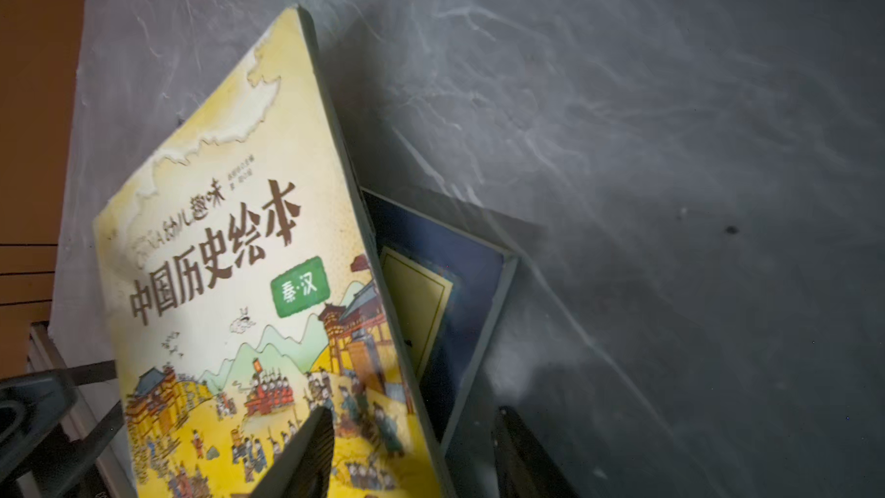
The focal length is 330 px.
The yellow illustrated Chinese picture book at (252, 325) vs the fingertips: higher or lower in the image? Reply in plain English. In the image, the yellow illustrated Chinese picture book at (252, 325) appears higher than the fingertips.
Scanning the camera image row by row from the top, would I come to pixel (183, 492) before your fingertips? No.
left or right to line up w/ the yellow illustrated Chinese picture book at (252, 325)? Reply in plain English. That's left.
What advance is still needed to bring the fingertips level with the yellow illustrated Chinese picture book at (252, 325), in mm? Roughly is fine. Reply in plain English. 40 millimeters along the approach axis.
